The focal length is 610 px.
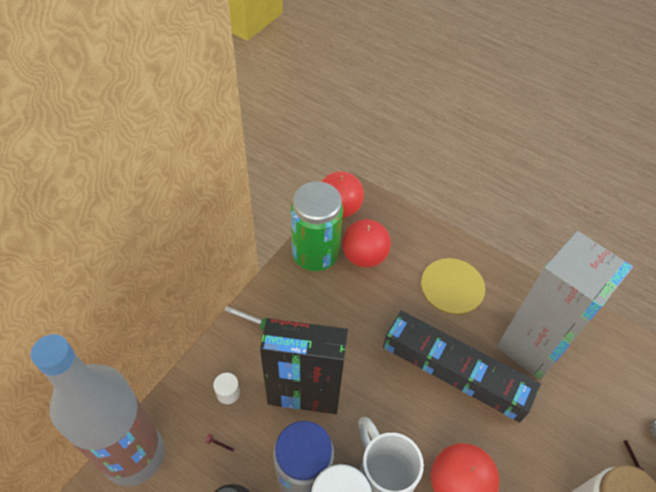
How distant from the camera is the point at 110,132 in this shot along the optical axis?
857mm

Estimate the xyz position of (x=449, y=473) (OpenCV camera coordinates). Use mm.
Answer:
(138, 257, 688)

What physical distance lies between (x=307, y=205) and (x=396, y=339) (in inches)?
8.44

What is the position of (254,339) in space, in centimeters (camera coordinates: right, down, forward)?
(-10.2, 12.9, 84.7)

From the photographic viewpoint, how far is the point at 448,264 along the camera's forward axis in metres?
0.923

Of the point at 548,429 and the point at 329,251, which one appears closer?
the point at 548,429

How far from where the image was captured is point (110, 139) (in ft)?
2.836

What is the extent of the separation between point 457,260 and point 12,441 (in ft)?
2.618

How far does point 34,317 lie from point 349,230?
0.492m

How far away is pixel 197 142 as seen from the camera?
3.442 ft

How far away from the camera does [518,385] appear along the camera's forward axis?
2.549ft

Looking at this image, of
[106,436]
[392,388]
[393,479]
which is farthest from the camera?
[392,388]

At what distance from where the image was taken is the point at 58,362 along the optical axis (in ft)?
1.642

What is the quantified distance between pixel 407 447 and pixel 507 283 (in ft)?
1.090

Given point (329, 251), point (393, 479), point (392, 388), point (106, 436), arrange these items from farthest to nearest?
1. point (329, 251)
2. point (392, 388)
3. point (393, 479)
4. point (106, 436)

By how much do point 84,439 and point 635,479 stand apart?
0.560 m

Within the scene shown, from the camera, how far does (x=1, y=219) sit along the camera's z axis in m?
0.769

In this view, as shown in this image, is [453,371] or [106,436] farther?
[453,371]

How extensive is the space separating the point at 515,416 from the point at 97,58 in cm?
70.1

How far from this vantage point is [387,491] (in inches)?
25.43

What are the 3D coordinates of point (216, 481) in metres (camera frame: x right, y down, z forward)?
(-0.136, 0.286, 0.738)

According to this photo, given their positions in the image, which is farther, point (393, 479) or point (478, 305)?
point (478, 305)

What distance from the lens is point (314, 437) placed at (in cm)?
67.0
